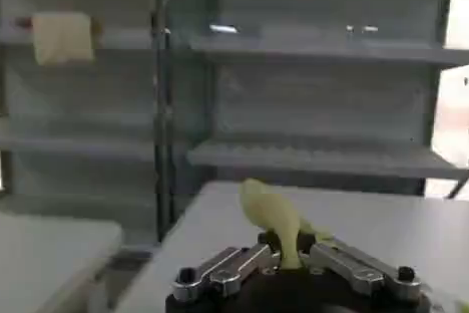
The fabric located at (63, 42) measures 19 cm across.
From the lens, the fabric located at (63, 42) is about 104 cm away.
